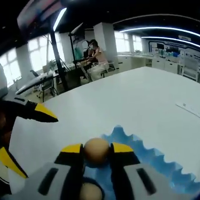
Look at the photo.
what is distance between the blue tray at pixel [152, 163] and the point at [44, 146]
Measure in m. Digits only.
0.237
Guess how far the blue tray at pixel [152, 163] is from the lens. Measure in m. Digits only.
0.091
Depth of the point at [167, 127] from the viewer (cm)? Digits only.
16.7
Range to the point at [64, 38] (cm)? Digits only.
331.0
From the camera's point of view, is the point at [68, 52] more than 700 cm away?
no
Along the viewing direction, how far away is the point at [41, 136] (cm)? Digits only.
19.8
